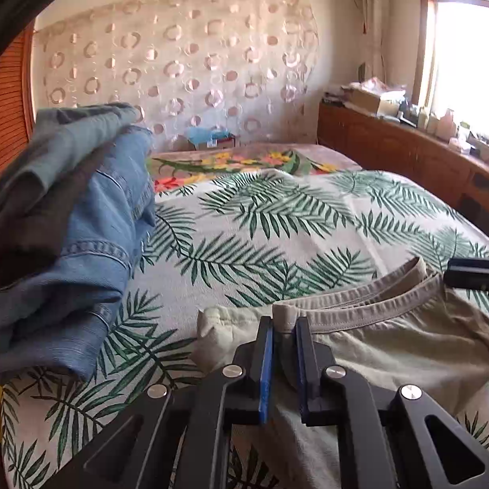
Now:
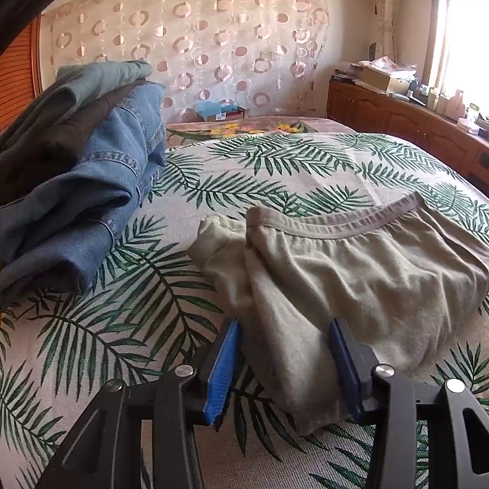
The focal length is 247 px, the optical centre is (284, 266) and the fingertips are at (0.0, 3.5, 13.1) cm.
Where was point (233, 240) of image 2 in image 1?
[237, 343]
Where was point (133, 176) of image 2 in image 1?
[121, 269]
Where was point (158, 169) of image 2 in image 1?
[148, 231]
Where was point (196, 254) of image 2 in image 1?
[200, 360]
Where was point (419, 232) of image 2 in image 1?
[436, 323]
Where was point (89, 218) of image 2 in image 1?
[80, 311]
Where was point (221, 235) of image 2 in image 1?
[224, 342]
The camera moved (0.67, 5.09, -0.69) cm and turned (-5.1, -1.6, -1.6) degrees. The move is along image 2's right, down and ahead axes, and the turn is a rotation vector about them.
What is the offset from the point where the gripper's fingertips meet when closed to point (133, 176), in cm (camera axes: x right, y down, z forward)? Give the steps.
Same point in image 1: (121, 269)
Lens distortion: too large to triangulate
Depth ≈ 14.3 cm
Right of the camera ≈ -10.8 cm
Down from the camera ≈ -6.4 cm
Offset = (right, down, depth) − fingertips = (-10.8, -6.4, 14.3) − (0.0, 3.5, 13.1) = (-10.8, -9.9, 1.2) cm
Would closing now pinch that exact spot? no
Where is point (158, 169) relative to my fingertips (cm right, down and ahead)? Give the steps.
Same point in image 1: (148, 231)
Lens distortion: too large to triangulate
Depth ≈ 25.1 cm
Right of the camera ≈ -15.1 cm
Down from the camera ≈ -11.5 cm
Offset = (right, down, depth) − fingertips = (-15.1, -11.5, 25.1) − (0.0, 3.5, 13.1) = (-15.1, -15.0, 12.0) cm
Would closing now pinch that exact spot? no
